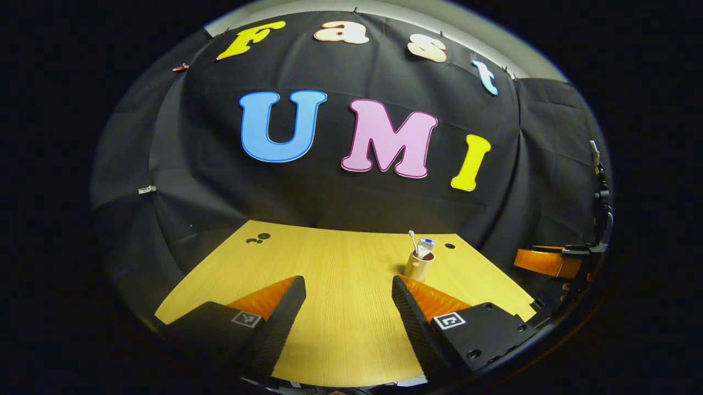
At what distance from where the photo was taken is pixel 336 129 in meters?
0.561

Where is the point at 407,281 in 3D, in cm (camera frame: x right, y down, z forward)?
(4.7, 7.5, 12.6)

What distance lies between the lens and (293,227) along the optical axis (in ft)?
2.447

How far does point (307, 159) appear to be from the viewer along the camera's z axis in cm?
60.2

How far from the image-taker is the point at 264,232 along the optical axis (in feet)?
2.182

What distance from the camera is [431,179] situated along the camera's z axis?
2.184ft

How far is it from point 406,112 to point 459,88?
32.1cm

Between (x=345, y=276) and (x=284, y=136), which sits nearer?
(x=345, y=276)

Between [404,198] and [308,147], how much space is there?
0.439 metres

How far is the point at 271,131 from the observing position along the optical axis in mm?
536

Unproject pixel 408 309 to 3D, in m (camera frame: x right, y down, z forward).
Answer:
(0.039, 0.082, 0.092)

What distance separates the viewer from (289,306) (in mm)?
91

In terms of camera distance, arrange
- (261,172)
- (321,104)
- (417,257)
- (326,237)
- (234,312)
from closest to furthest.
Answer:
(234,312) → (417,257) → (321,104) → (261,172) → (326,237)

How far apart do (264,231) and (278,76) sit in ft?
2.336

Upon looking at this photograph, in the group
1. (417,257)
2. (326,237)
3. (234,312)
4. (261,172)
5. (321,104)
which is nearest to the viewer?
(234,312)

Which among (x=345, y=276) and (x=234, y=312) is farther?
(x=345, y=276)

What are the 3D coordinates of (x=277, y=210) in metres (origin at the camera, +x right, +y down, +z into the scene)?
(-0.319, 0.044, 0.716)

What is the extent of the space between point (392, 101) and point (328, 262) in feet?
2.225

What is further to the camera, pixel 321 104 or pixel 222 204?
pixel 222 204

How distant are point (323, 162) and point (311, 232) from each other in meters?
0.339

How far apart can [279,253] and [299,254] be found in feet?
0.232

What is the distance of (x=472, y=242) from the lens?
33.04 inches

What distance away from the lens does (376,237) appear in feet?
2.463
